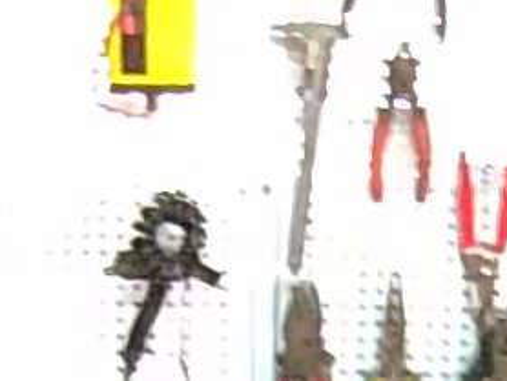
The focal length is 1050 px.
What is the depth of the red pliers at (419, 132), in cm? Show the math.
Opposite edges: (388, 59), (381, 201)
True size parallel to the image plane: about 12.9 cm
Size in the image = sqrt((388 - 381)^2 + (201 - 59)^2) = 142 px
Depth = focal length * true size / size in the image = 1050 * 12.9 / 142 = 95.4 cm
